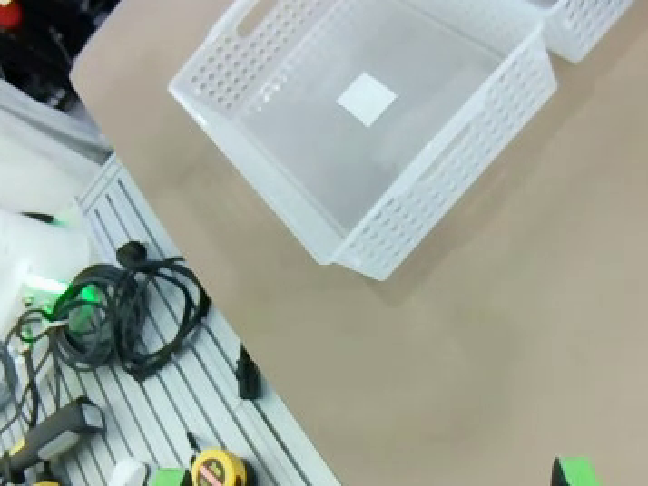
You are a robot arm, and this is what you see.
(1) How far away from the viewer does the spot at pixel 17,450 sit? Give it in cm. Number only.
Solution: 81.0
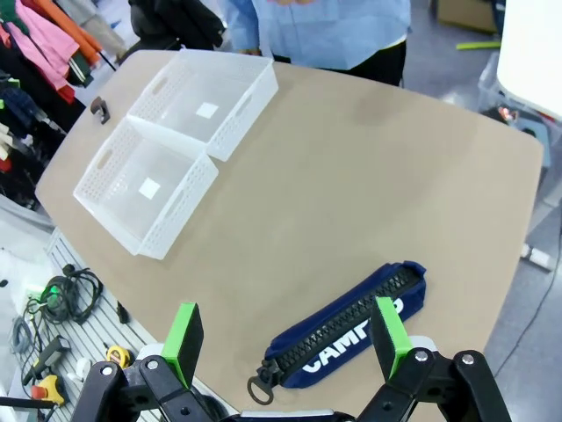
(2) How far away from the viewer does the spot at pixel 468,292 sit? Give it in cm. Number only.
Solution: 36.8
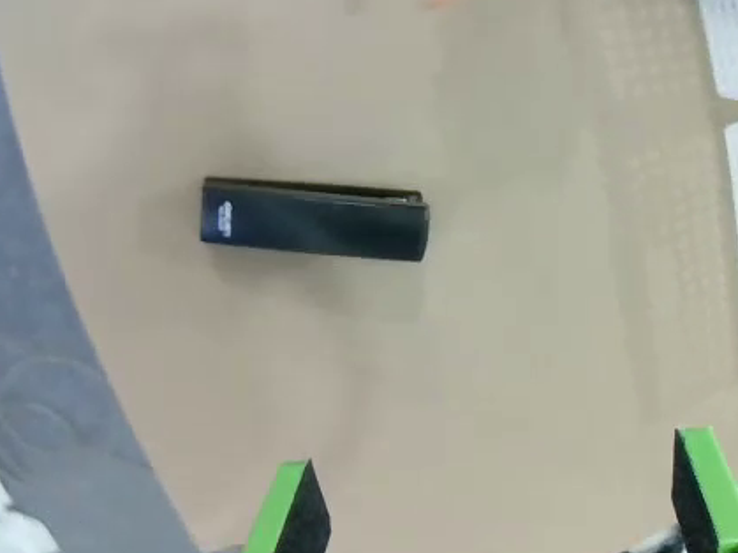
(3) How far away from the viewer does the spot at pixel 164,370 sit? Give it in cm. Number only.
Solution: 35.8
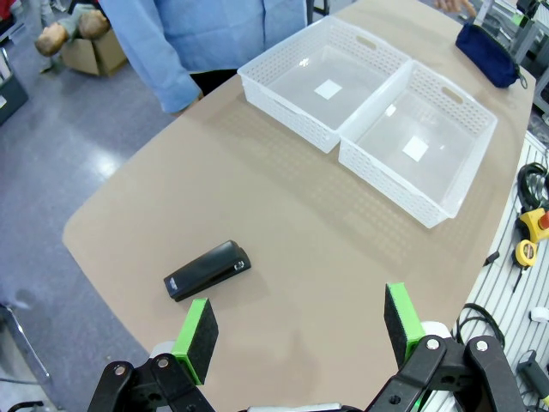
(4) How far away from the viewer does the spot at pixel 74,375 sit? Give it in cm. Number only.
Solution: 116.4
